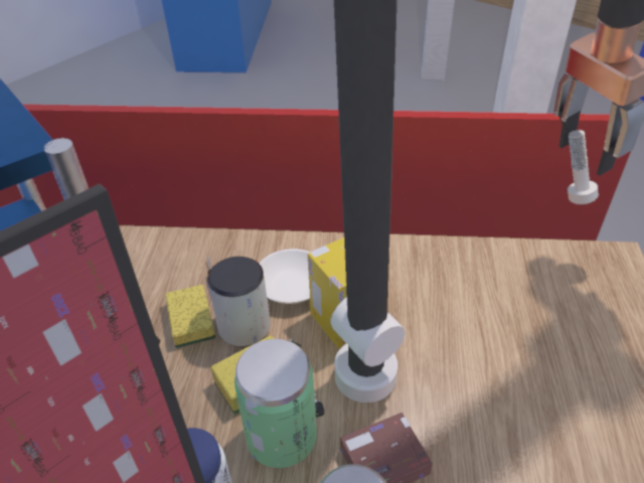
Question: Between the point at (398, 69) and the bolt at (580, 170), which is further from where the shot was taken?
Answer: The point at (398, 69).

Question: Which one's further back, the box at (387, 450) or the sponge at (189, 316)?
Answer: The sponge.

Question: Camera distance of the can at (239, 300)? Round it.
Answer: ~30in.

Question: distance camera the point at (320, 99)
Round it.
Answer: ~102in.

Question: Can you tell how far the point at (597, 470) is from the camera? Round it.
Answer: ~27in.

Question: Seen from the camera, which is farther off, the point at (195, 43) or the point at (226, 282)?
Answer: The point at (195, 43).

Question: What's nearer the camera in this picture, the point at (527, 331) or the point at (214, 190)?
Answer: The point at (527, 331).

Question: Using depth, how far is the box at (387, 450) from the point at (398, 69)? Round it.
Answer: ~93in.

